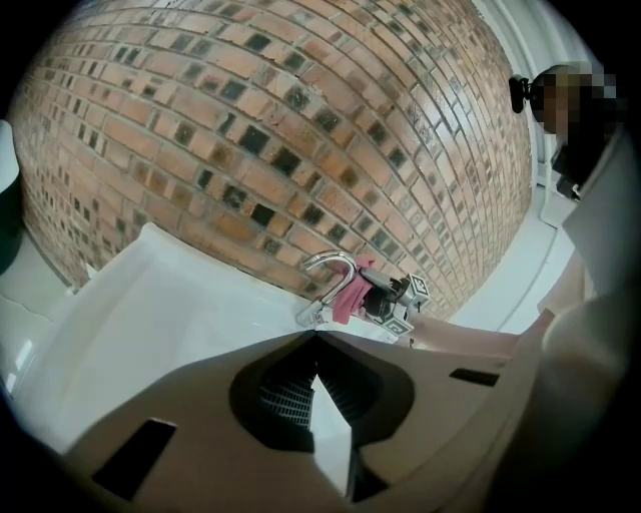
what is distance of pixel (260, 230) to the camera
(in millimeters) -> Depth: 343 mm.
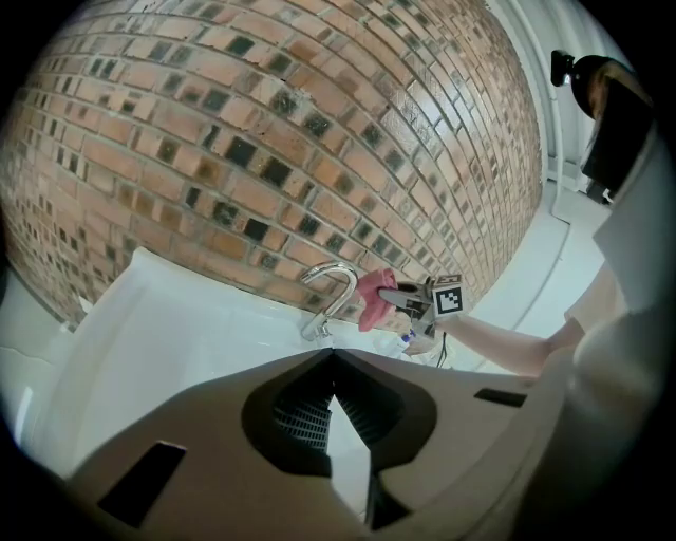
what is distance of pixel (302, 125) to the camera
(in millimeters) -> Depth: 237 mm.
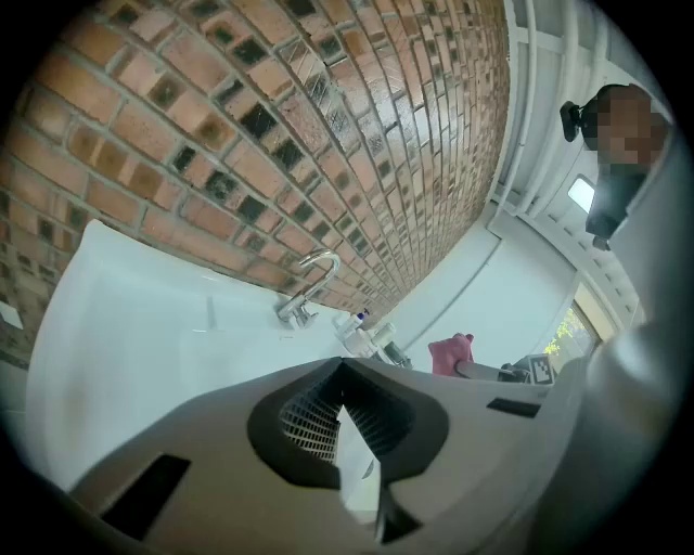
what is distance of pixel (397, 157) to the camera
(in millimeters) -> Depth: 392 mm.
